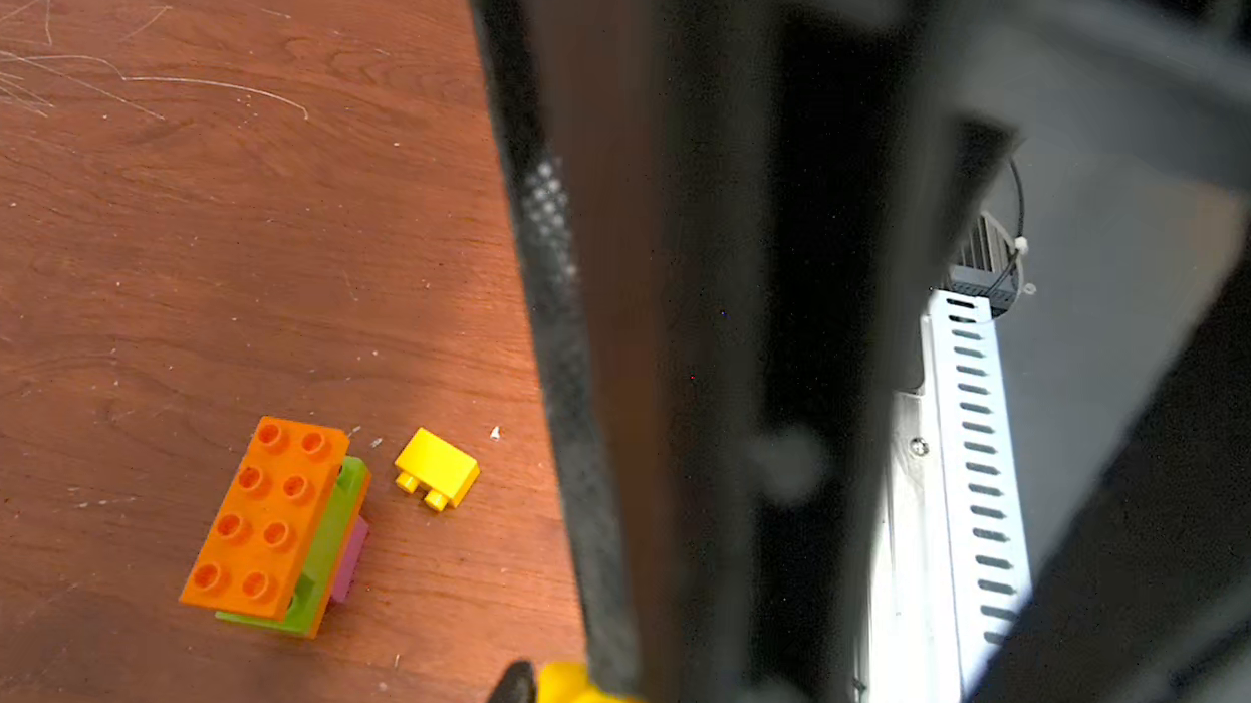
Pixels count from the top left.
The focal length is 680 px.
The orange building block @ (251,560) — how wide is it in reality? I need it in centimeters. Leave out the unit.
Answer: 3.4
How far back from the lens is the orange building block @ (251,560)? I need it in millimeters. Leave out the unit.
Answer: 233
